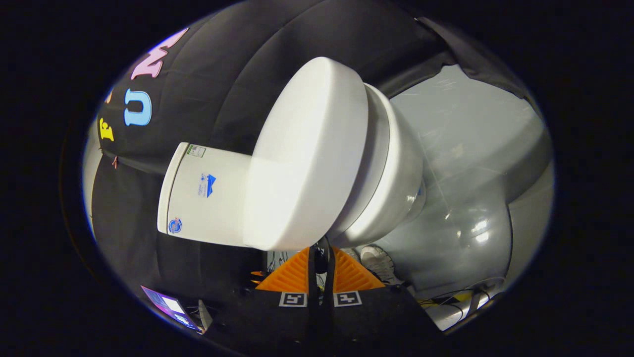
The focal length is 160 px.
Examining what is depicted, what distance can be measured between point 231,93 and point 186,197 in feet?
1.598

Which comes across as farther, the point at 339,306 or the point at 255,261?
the point at 255,261

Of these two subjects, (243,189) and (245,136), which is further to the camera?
(245,136)

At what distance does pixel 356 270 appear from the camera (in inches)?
3.78

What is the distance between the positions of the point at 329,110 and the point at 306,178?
0.160 ft

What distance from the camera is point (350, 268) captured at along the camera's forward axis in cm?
9.9

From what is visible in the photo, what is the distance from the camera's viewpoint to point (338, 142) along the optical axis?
91 mm

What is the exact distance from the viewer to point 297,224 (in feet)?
0.356

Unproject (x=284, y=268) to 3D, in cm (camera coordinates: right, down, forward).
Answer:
(-2.6, 6.8, 9.9)

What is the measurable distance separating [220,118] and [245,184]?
436mm

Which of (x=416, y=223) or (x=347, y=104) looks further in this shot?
(x=416, y=223)

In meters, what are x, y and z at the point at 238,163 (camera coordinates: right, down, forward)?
(-0.282, -0.085, 0.503)

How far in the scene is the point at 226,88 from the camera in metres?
0.455

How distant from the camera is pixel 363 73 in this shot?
47.4cm

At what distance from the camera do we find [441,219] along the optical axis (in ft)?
1.113

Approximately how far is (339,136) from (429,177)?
421 millimetres

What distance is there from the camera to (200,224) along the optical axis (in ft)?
1.222
